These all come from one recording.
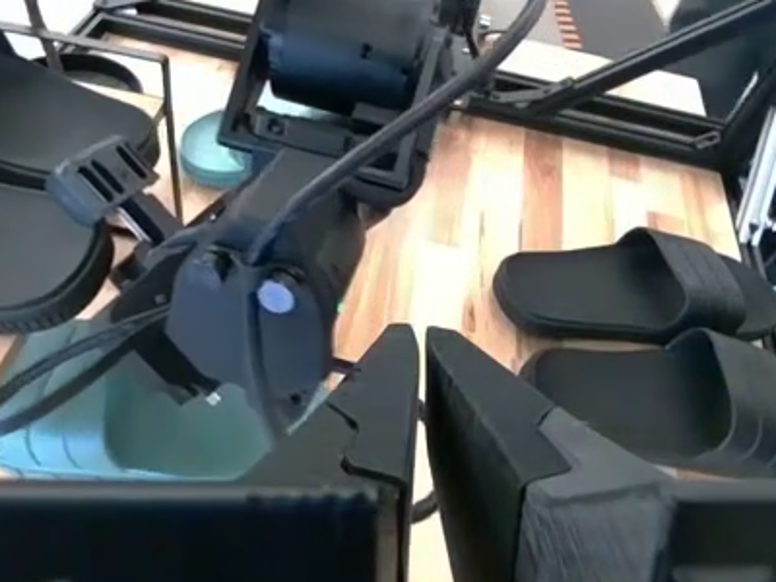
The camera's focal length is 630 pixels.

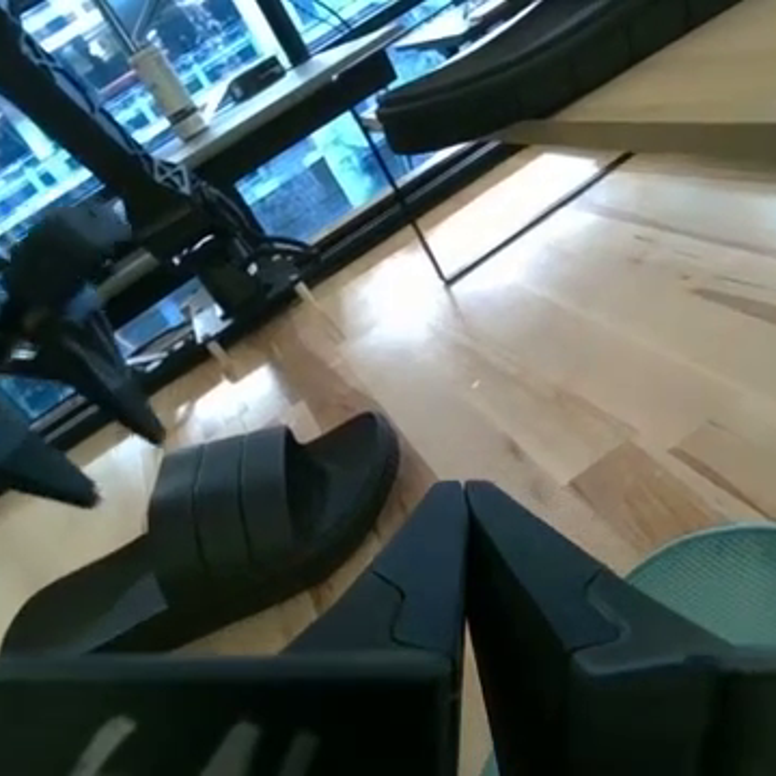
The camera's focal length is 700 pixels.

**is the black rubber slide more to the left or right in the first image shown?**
right

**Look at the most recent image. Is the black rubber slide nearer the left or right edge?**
left

